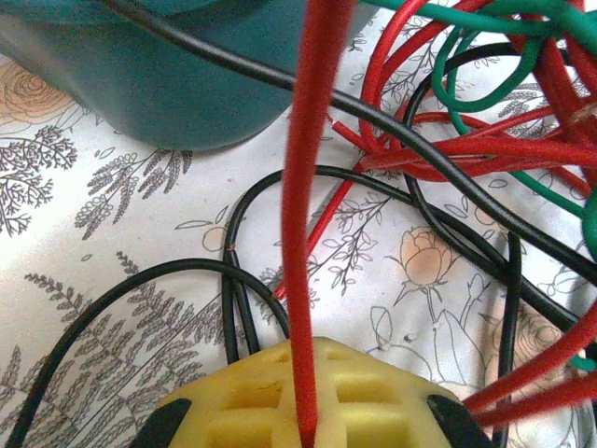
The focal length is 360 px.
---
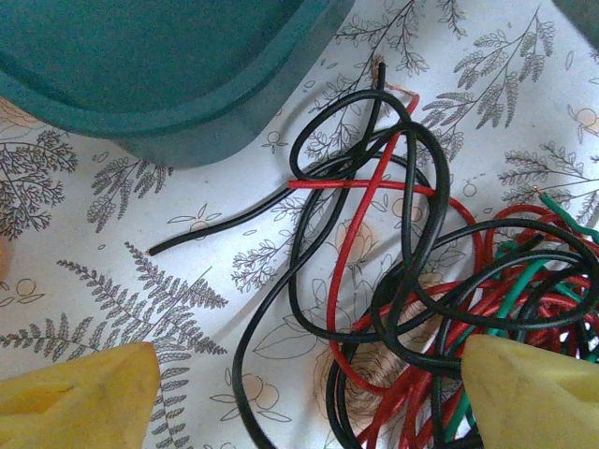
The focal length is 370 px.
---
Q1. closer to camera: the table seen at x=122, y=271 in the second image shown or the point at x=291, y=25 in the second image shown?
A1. the point at x=291, y=25 in the second image shown

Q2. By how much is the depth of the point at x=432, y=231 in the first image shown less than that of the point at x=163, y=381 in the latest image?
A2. 2.9 cm

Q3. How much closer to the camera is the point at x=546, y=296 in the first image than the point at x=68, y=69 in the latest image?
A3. 5.8 cm

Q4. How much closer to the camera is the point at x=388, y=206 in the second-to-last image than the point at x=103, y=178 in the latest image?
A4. 3.8 cm

